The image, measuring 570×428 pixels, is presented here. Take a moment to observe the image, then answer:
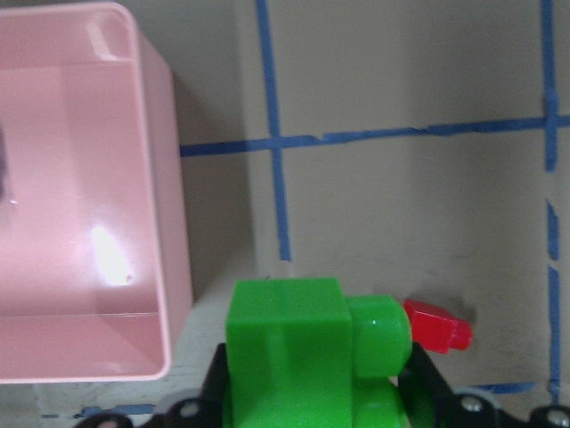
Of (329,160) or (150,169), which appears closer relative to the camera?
(150,169)

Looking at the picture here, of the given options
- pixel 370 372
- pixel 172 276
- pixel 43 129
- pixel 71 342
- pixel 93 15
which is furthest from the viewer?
pixel 43 129

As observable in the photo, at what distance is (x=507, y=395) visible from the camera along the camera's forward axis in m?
0.385

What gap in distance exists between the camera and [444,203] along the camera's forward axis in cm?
36.4

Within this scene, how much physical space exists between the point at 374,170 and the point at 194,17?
20.0 centimetres

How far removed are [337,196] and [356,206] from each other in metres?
0.019

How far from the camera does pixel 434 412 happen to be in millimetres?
116

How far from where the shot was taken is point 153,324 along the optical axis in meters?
0.361

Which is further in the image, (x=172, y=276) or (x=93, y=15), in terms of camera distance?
(x=172, y=276)

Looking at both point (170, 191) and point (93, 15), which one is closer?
point (93, 15)

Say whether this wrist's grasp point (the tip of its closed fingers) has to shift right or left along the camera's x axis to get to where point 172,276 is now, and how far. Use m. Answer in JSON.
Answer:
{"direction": "left", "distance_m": 0.096}

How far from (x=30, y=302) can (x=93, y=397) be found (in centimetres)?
10.8

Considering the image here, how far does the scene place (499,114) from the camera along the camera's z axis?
354mm

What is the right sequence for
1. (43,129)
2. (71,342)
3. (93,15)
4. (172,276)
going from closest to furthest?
(93,15) → (172,276) → (71,342) → (43,129)

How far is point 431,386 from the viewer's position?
0.397 feet

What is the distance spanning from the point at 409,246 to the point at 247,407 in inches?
10.62

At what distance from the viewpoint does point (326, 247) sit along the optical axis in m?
0.371

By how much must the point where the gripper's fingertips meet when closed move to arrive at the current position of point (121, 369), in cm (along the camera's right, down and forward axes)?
(-12.8, 5.1, 13.0)

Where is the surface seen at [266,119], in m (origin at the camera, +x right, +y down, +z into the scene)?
(-0.017, -0.081, 0.357)

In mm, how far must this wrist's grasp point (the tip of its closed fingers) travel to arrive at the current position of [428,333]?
219

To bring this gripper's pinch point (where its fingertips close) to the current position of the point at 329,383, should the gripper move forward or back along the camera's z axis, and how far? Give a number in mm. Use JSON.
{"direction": "back", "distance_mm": 32}

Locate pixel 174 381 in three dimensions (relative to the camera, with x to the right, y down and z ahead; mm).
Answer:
(-106, 158, 391)

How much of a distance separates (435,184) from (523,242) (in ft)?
0.315

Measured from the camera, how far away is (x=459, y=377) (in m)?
0.384

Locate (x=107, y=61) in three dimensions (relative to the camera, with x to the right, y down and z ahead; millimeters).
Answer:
(-151, -128, 348)

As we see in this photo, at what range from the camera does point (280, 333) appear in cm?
12.4

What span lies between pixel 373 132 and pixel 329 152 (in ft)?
0.137
